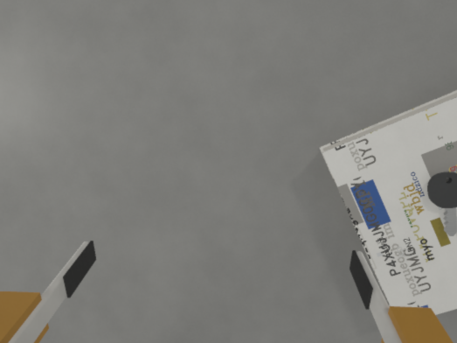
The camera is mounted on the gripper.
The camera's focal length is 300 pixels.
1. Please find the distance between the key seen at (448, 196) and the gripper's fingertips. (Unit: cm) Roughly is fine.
16
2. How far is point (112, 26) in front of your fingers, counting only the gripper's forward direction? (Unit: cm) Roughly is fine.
15
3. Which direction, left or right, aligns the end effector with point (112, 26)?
left
